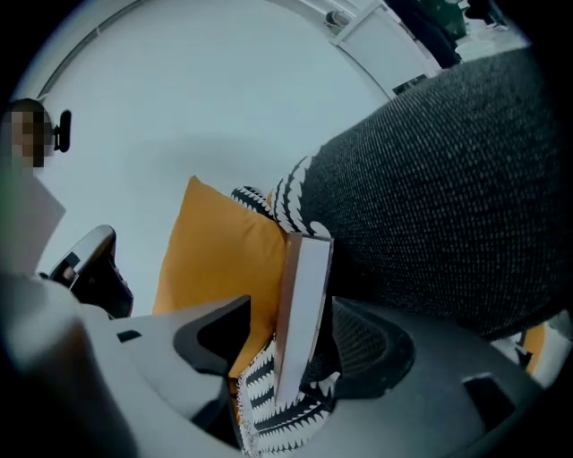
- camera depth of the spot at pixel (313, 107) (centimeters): 57.6
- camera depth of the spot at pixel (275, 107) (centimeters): 52.4
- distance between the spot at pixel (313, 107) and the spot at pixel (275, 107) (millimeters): 217
